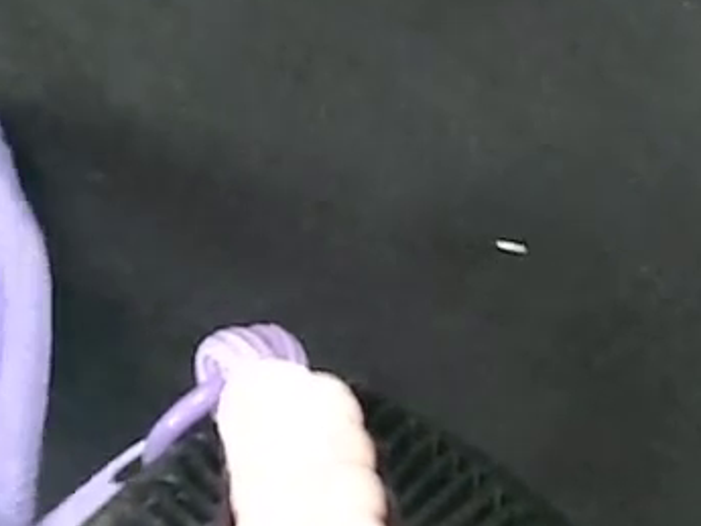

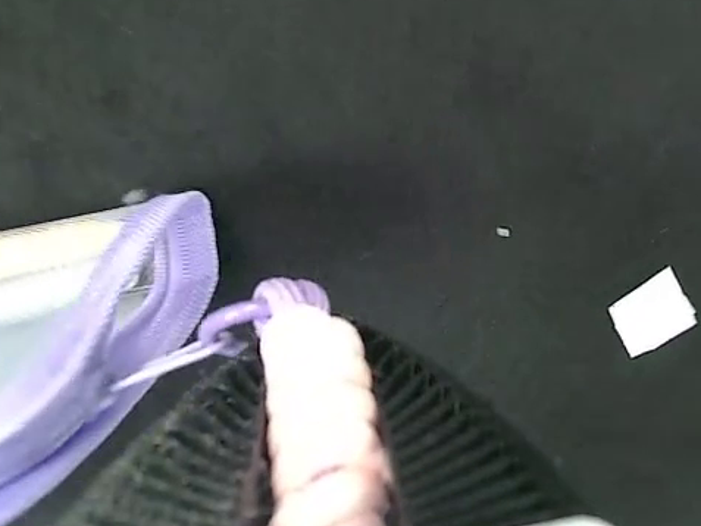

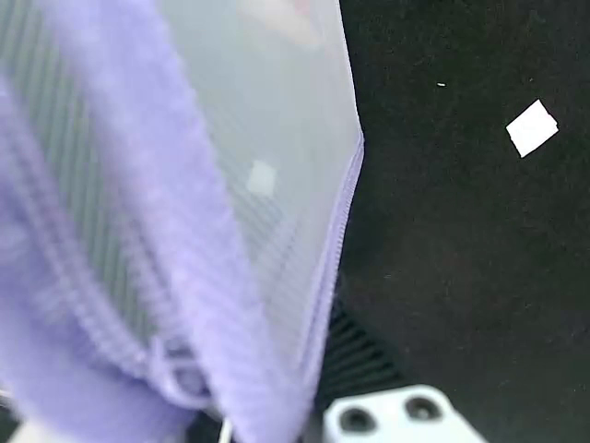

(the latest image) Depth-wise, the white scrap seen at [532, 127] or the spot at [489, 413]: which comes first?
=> The nearer one is the white scrap seen at [532, 127].
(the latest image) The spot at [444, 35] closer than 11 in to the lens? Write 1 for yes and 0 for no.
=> 1
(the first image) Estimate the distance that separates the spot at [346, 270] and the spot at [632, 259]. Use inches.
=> Roughly 1.9 in in a straight line.
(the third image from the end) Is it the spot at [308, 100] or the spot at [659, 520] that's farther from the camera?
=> That would be the spot at [659, 520].
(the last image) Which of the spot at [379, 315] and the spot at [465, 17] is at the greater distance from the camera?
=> The spot at [379, 315] is deeper.
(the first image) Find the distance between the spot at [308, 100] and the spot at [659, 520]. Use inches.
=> About 3.9 in apart.
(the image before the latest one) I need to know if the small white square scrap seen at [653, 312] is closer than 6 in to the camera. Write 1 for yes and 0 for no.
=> 0
